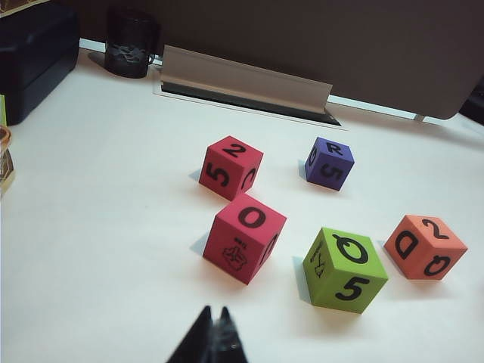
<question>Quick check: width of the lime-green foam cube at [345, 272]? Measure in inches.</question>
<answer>I'd say 3.1 in.</answer>
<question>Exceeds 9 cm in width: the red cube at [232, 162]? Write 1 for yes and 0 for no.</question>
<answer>0</answer>
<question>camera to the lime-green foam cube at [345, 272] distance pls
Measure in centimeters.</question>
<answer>The camera is 28.4 cm from the lime-green foam cube at [345, 272].</answer>
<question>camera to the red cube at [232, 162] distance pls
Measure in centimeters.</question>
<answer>Around 37.7 cm.</answer>
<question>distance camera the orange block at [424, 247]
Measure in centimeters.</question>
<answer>Approximately 36.1 cm.</answer>
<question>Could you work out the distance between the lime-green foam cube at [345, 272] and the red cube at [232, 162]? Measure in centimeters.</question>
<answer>They're about 16.6 cm apart.</answer>
